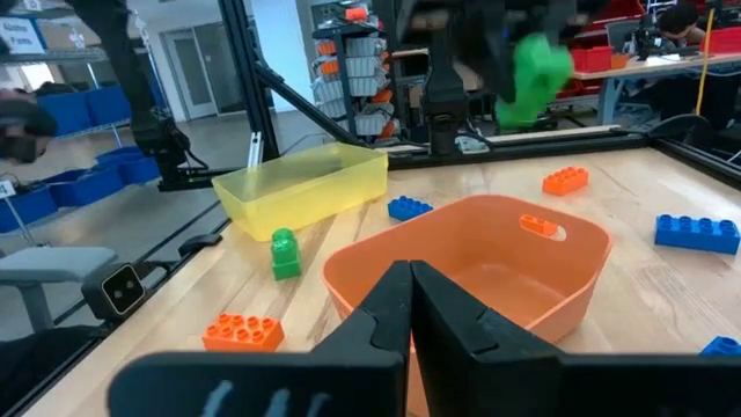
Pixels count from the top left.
From the fingertips, the distance to the blue block at (405, 207) comes to 41.4 cm.
The orange block at (237, 334) is positioned to the gripper's left.
The remaining forward travel before the fingers are even with the yellow tray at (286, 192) is 40.3 cm.
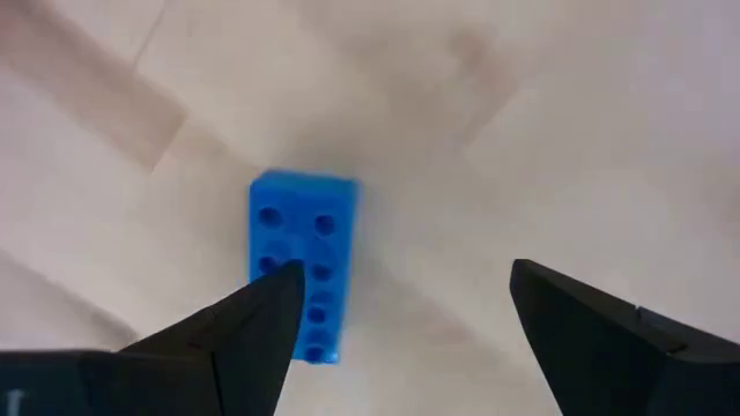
From the fingertips, the distance to the blue block comes to 3.7 cm.
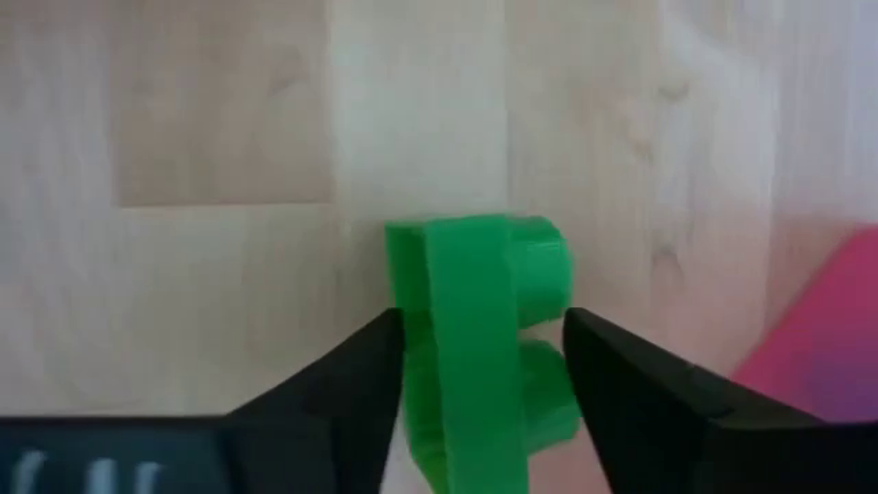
From the fingertips, the distance to the green block comes to 3.0 cm.
